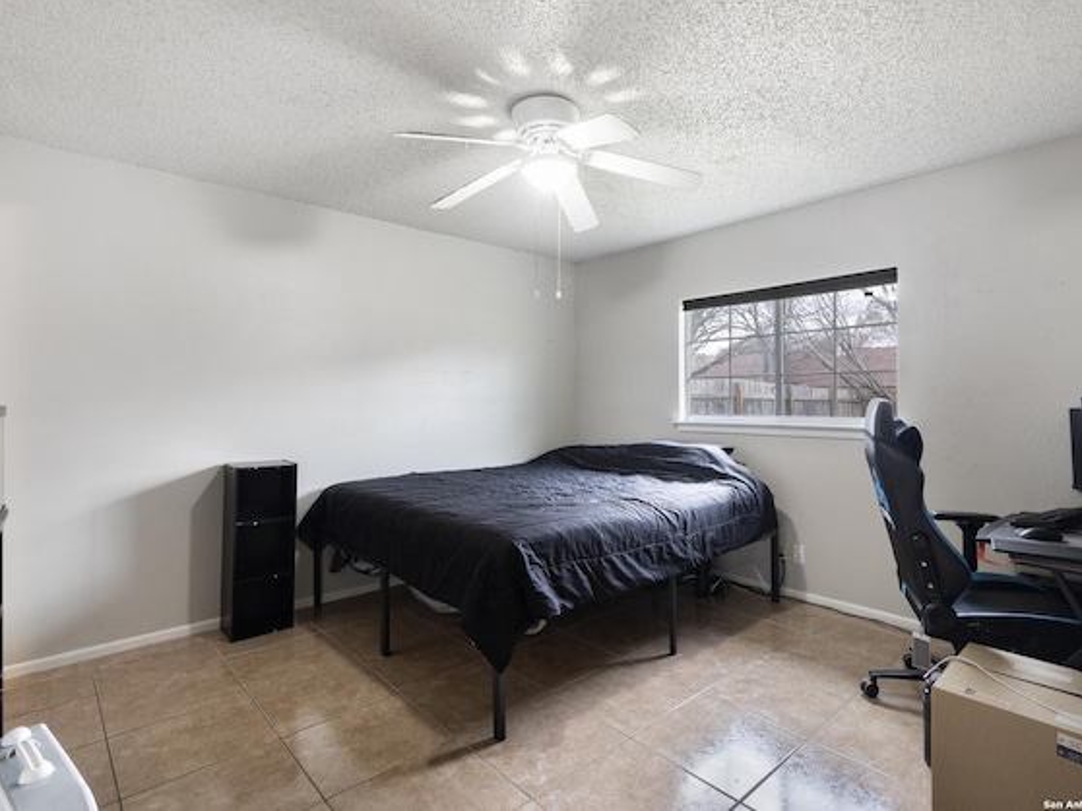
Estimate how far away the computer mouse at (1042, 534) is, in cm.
197.5
